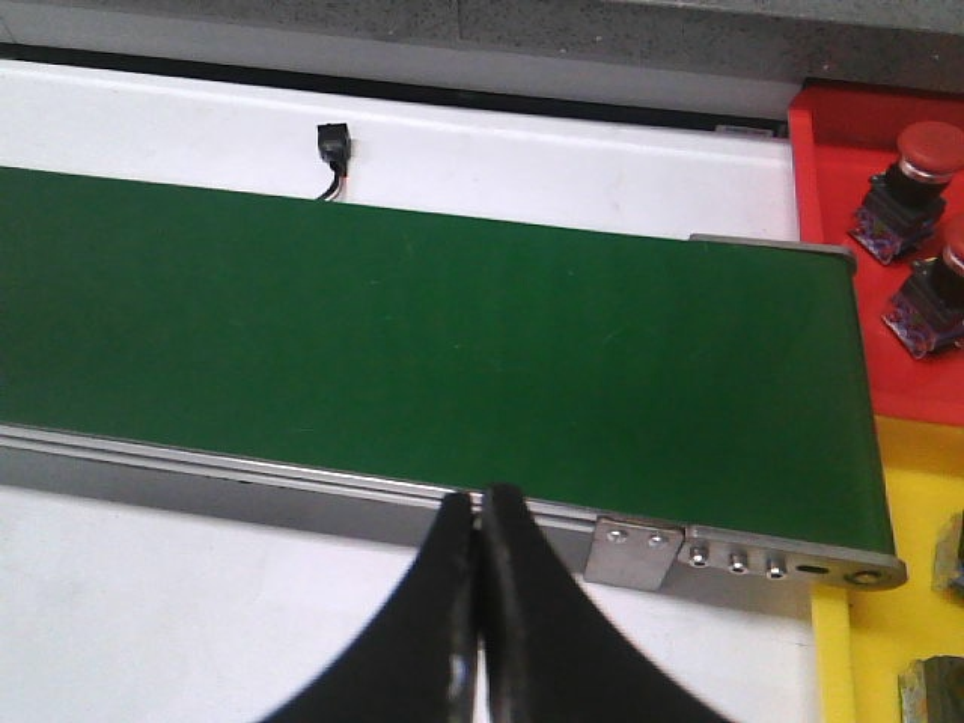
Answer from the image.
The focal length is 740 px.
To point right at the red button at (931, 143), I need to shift 9 inches right and 1 inch up.
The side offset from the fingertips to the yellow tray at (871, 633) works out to 6 inches right.
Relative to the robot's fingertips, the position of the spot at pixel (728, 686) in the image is lower.
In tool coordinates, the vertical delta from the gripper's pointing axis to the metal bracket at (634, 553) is 4 inches down.
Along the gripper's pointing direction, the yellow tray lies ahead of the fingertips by 6 inches.
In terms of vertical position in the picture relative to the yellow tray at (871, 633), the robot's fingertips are further up.
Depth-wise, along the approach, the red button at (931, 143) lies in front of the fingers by 12 inches.
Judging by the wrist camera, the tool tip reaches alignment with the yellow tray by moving down.
